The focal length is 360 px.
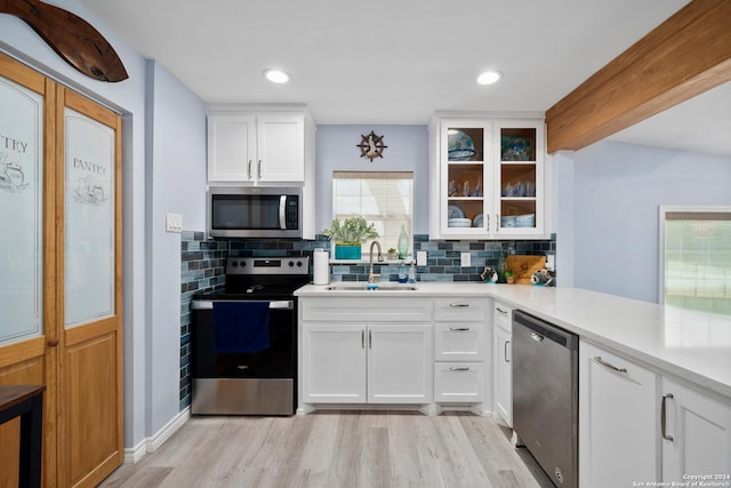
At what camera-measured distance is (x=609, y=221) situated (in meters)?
3.44

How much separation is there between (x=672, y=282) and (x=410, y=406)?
2951 millimetres

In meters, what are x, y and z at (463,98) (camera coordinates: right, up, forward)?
(0.72, 1.07, 2.67)

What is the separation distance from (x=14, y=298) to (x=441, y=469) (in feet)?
6.95

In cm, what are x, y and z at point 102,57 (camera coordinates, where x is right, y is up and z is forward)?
(-129, 91, 178)

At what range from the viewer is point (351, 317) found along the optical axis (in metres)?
2.61

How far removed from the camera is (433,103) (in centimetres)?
275

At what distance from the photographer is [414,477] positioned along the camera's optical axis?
74.7 inches

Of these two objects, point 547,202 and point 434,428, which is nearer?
point 434,428

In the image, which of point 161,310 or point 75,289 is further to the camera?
point 161,310

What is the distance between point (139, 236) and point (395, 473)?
1.92 meters

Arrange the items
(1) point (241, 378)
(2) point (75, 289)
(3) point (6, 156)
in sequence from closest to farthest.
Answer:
(3) point (6, 156)
(2) point (75, 289)
(1) point (241, 378)

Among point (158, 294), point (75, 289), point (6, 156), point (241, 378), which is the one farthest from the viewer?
point (241, 378)

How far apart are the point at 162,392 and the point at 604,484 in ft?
7.59

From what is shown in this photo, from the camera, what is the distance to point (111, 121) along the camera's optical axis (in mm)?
1914

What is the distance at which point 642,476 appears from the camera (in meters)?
1.18

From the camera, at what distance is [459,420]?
8.30 ft

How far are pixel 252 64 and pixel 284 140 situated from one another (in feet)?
2.31

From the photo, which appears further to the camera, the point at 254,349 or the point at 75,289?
the point at 254,349

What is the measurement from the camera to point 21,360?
1.42 m

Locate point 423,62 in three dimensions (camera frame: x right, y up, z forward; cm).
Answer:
(34, 107, 213)

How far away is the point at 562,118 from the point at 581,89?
294mm

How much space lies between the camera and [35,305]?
150 centimetres
